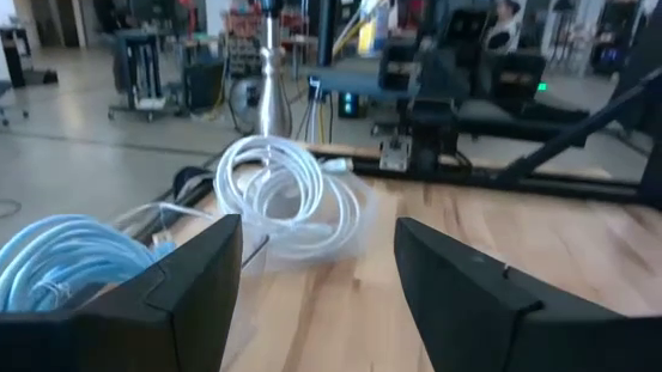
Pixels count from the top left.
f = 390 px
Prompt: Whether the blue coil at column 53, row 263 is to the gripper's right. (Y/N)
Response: N

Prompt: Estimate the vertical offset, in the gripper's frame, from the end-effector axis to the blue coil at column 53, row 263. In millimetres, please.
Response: 116 mm down

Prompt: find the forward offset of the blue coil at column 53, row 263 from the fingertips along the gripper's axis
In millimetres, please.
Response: roughly 154 mm

